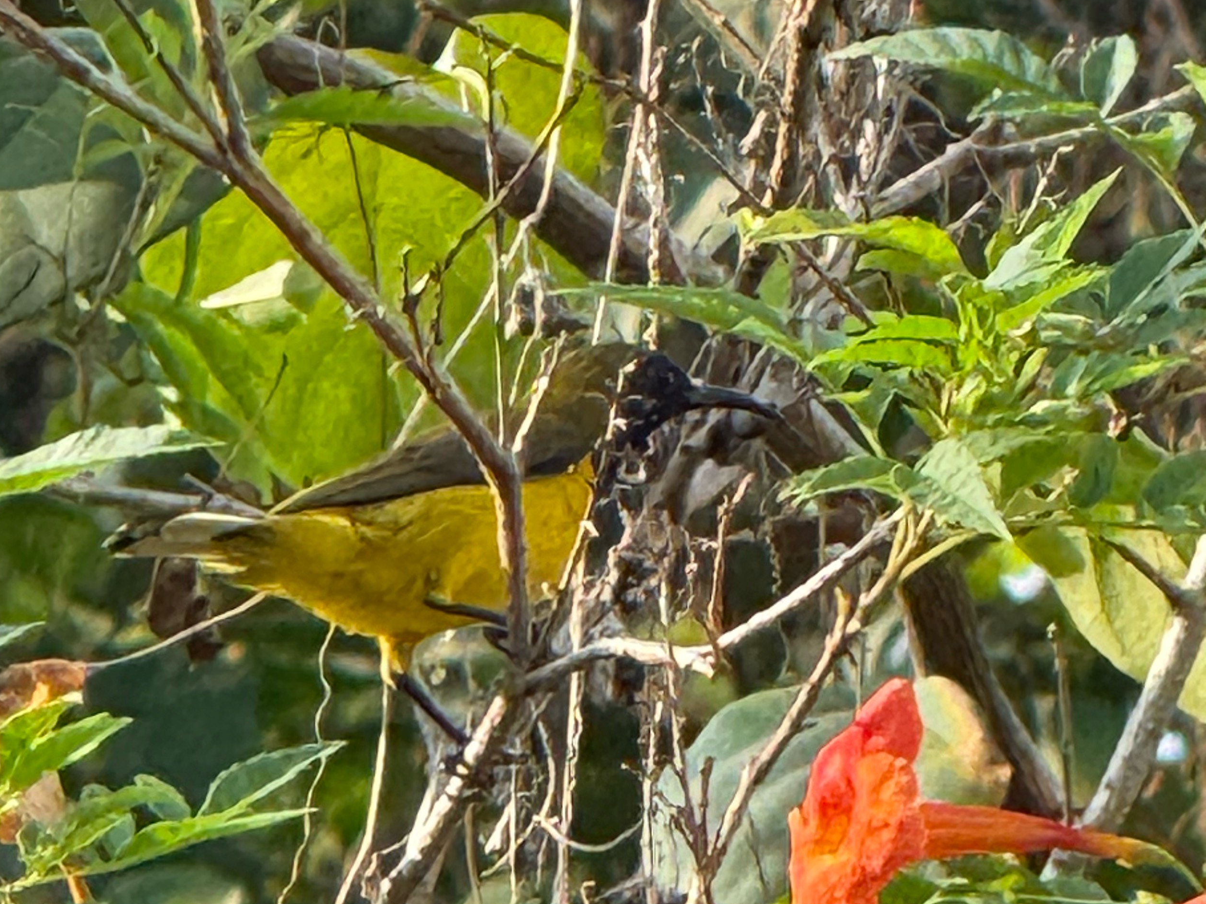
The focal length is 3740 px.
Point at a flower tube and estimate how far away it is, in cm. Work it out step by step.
Position in the image: (894, 827)
Endpoints: (790, 842), (1149, 846)
Span in pixels = sqrt((1149 - 790)^2 + (846 - 842)^2) = 359 px
True span ≈ 5.9 cm
Depth = focal length * true span / span in pixels = 3740 * 5.9 / 359 = 61.5 cm
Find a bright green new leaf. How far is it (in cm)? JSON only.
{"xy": [61, 462], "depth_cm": 60.7}
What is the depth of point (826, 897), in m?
0.600
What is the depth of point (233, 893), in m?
0.908
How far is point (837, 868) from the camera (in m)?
0.601
